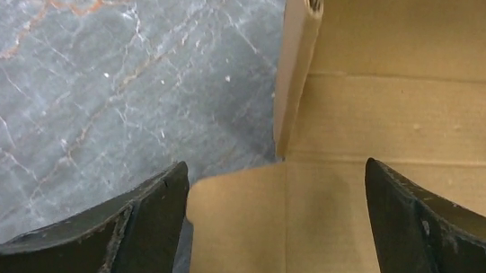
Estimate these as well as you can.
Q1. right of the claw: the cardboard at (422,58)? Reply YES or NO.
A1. YES

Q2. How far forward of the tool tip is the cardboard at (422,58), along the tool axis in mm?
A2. 64 millimetres

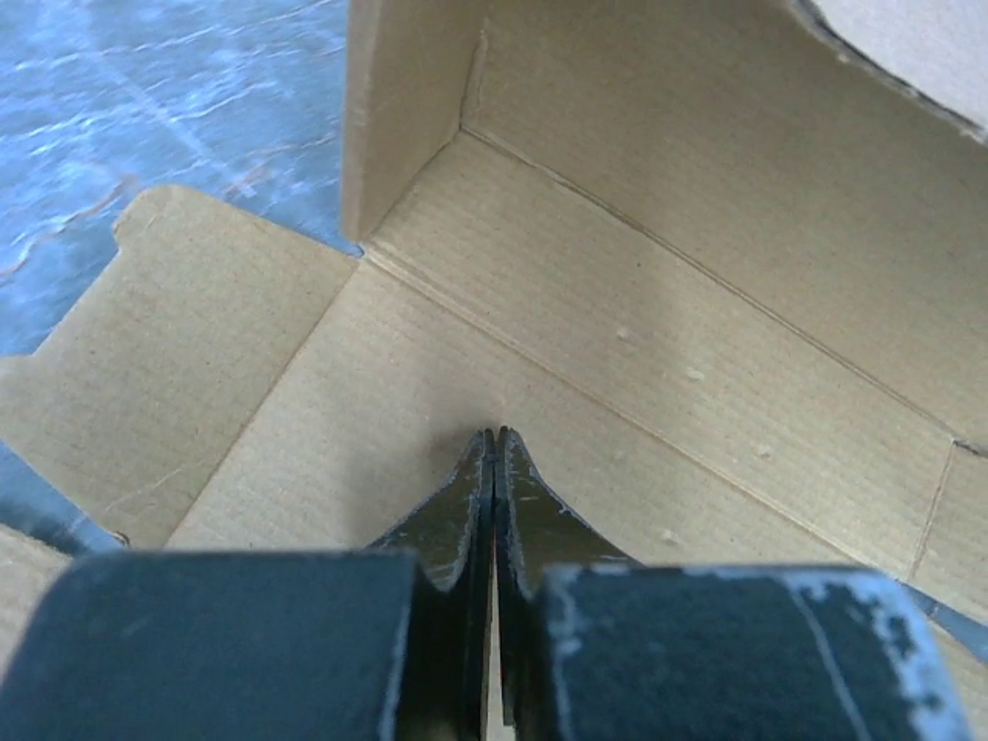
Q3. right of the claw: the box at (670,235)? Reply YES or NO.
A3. YES

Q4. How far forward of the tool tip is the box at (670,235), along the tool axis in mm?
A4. 55 millimetres

